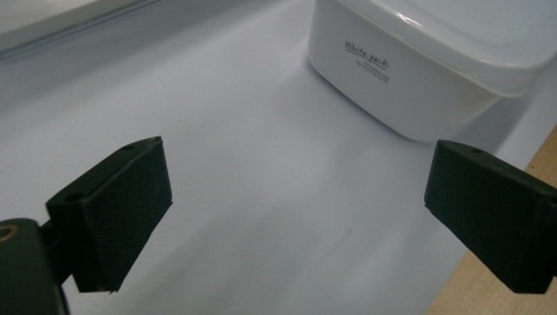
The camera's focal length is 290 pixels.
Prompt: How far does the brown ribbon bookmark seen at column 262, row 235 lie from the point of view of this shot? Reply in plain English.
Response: I'd need a view that shows the brown ribbon bookmark, and this one doesn't.

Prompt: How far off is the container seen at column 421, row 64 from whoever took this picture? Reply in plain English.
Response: The container seen at column 421, row 64 sits about 12.5 centimeters away.

